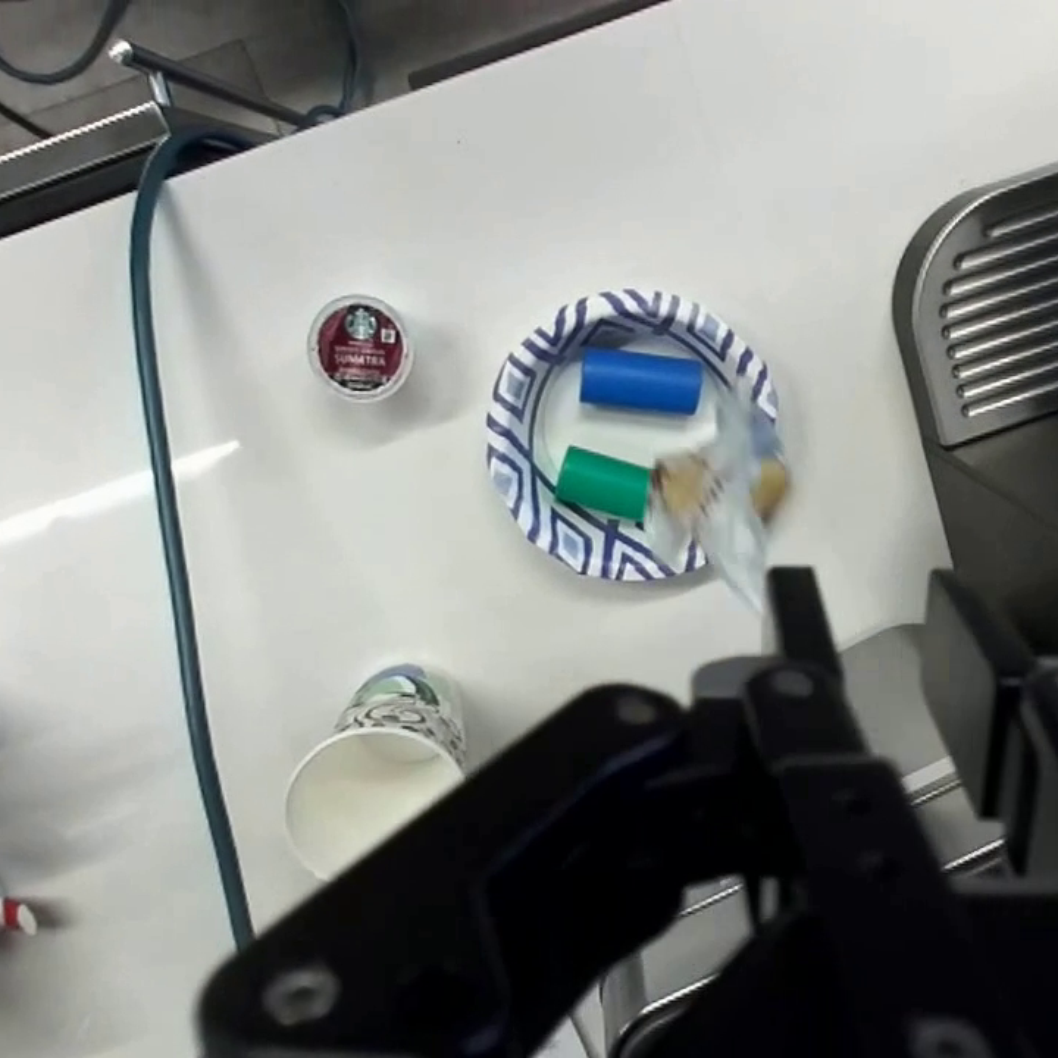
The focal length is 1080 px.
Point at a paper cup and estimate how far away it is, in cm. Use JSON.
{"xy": [382, 769], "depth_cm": 58.8}
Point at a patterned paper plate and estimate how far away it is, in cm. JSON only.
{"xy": [591, 541], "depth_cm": 57.4}
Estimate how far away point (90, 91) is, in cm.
129.8
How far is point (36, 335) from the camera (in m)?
0.538
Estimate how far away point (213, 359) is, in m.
0.550
